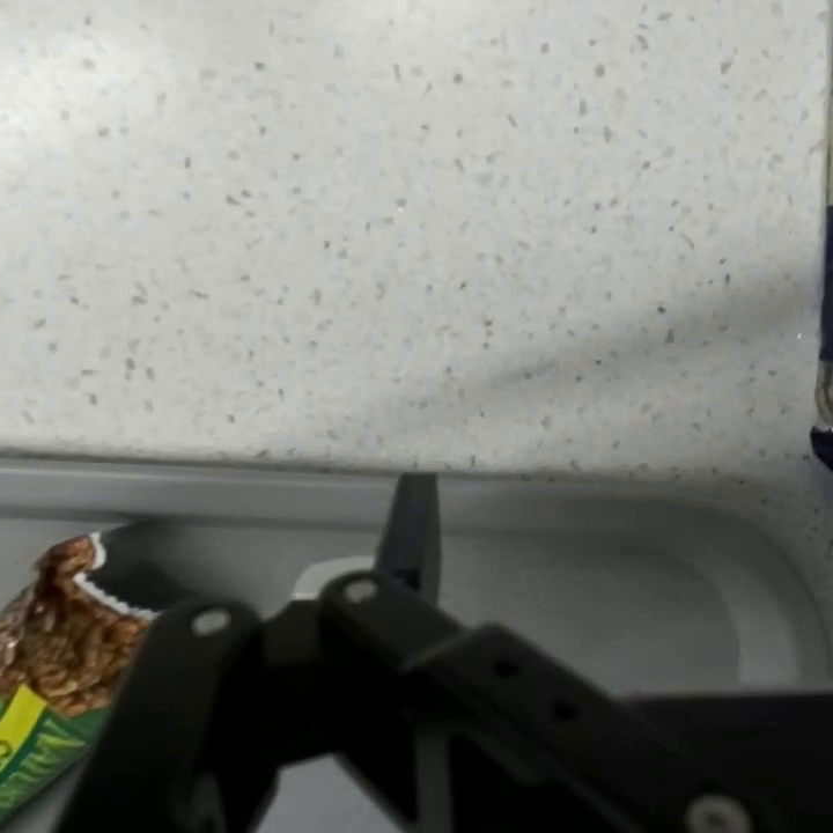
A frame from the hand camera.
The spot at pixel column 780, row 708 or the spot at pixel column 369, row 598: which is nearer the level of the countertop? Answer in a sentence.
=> The spot at pixel column 369, row 598 is lower.
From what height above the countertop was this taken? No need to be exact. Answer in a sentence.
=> The camera is at 9 inches.
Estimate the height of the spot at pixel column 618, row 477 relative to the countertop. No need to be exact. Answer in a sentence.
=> It's 0 inches up.
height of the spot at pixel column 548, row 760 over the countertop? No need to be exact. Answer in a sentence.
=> Its height is 6 inches.
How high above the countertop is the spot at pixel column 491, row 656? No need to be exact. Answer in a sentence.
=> Its height is 5 inches.
